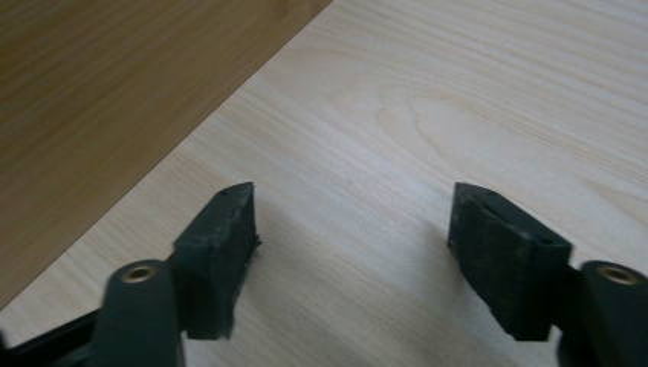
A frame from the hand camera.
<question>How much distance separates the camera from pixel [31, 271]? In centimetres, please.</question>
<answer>10.0 cm</answer>
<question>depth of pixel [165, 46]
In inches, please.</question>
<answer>4.0 in</answer>
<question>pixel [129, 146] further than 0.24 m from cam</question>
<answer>no</answer>
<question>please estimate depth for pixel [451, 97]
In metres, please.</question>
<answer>0.136 m</answer>
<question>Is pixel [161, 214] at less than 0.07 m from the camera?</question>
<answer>no</answer>
